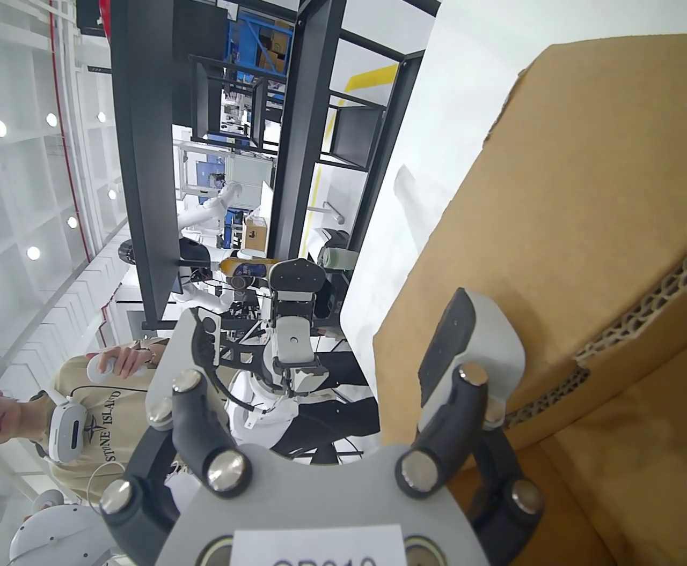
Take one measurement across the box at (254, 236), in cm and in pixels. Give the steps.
True size ~ 23.4 cm
Edge pixels: (253, 249), (256, 216)
Size in the image = sqrt((256 - 253)**2 + (249 - 216)**2) = 33 px
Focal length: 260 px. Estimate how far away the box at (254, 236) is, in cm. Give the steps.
Depth = focal length * true size / size in the image = 260 * 23.4 / 33 = 184.4 cm
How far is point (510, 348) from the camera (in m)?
0.08
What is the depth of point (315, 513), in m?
0.06
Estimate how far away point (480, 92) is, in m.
0.28
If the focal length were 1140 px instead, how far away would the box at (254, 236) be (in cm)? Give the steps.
Depth = focal length * true size / size in the image = 1140 * 23.4 / 33 = 808.4 cm
